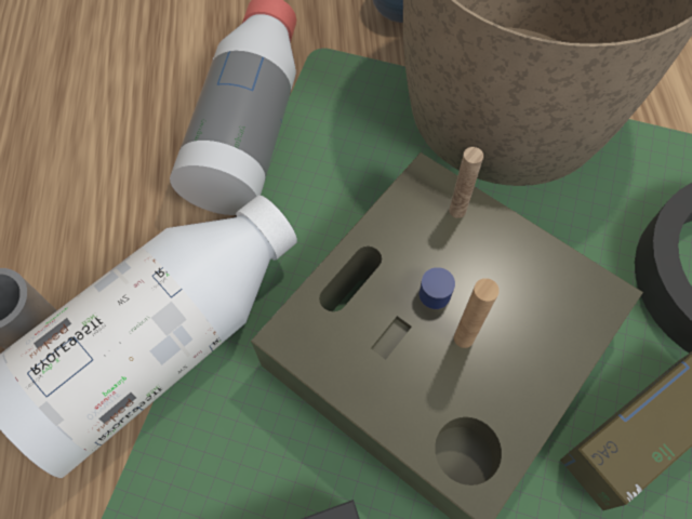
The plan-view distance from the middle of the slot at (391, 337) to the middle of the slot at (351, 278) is 0.033m.
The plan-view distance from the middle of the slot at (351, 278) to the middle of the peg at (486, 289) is 0.057m.
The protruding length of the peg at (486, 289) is 0.053m.
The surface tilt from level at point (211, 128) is 9°.
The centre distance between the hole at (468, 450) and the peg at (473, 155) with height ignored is 0.112m.
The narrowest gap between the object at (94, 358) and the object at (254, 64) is 0.005m.
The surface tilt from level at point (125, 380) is 52°.
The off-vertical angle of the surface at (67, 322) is 69°.
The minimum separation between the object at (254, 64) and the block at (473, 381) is 0.053m.
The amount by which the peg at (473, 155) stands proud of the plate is 0.046m.
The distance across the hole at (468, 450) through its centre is 0.027m.
